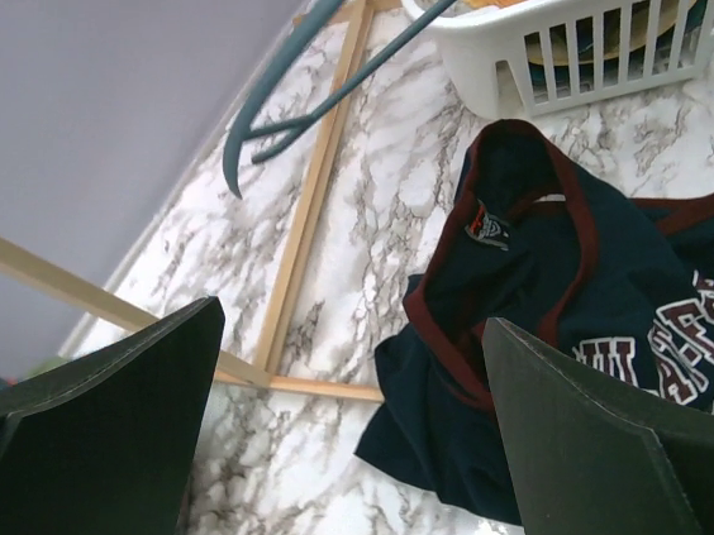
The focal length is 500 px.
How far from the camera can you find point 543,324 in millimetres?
339

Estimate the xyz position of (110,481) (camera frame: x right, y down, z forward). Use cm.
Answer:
(-4.6, 4.0, 9.2)

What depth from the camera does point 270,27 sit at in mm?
838

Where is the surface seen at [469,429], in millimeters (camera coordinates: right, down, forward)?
(80, 115, 350)

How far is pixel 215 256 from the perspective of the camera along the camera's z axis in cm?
65.2

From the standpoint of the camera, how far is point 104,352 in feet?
0.359

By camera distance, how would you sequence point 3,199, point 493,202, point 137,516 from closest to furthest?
point 137,516, point 493,202, point 3,199

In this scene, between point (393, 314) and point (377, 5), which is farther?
point (377, 5)

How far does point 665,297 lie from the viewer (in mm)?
349

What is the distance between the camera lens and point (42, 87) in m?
0.596

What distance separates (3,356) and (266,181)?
40.5 cm

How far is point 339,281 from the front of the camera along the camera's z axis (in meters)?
0.551

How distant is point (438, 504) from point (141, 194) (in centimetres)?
58.7

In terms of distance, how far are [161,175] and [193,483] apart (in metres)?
0.452

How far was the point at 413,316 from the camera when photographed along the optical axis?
1.033ft

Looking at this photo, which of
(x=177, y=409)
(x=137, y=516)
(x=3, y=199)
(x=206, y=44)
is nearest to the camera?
(x=137, y=516)

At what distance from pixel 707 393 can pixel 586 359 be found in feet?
0.264

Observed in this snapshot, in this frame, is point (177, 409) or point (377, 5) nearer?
point (177, 409)

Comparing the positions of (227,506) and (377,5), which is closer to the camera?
(227,506)

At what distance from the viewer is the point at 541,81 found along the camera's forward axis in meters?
0.506

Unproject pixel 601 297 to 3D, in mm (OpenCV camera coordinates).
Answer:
(175, 22, 348)

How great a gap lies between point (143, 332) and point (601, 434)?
0.101 metres

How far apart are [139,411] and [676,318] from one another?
37.1 cm
